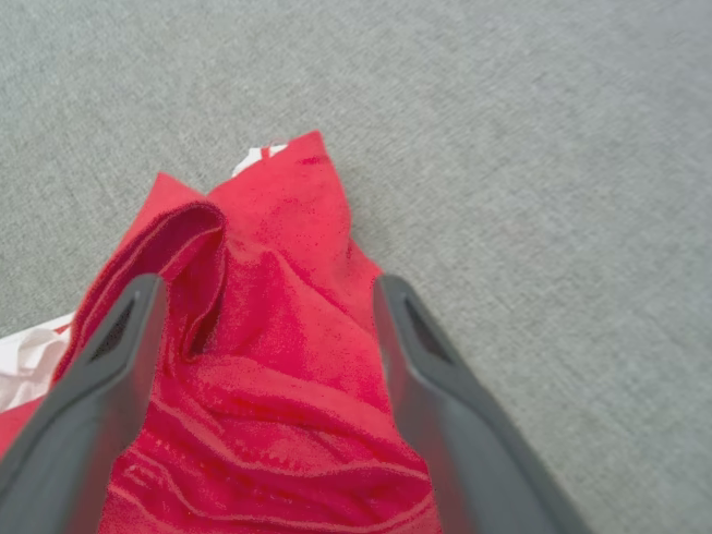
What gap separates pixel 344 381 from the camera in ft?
0.486

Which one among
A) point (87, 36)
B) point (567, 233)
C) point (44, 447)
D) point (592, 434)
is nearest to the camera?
point (44, 447)

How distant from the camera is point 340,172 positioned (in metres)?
0.206

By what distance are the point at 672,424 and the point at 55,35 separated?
0.992 feet

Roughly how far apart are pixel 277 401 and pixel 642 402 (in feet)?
0.349

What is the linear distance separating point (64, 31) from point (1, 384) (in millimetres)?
188

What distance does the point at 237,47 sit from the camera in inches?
9.39

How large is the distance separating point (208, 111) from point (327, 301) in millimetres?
114

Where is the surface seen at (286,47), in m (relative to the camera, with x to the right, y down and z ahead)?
(-0.032, -0.100, 0.238)

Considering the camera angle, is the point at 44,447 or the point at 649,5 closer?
the point at 44,447

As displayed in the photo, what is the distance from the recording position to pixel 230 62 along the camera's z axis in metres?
0.234

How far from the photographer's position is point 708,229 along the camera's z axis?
0.198 meters

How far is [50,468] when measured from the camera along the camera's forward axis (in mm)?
62

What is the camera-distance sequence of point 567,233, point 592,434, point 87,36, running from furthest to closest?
point 87,36 → point 567,233 → point 592,434

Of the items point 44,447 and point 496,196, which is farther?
point 496,196

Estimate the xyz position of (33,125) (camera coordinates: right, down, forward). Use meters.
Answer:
(-0.147, -0.065, 0.221)

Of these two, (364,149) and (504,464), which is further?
(364,149)

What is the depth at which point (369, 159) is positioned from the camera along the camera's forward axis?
20.9cm

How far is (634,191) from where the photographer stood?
20.4 cm

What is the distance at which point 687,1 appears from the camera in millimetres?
261

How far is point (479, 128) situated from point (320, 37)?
85mm

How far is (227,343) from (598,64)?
0.192 meters

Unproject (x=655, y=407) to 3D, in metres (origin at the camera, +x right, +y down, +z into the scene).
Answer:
(0.085, 0.040, 0.168)
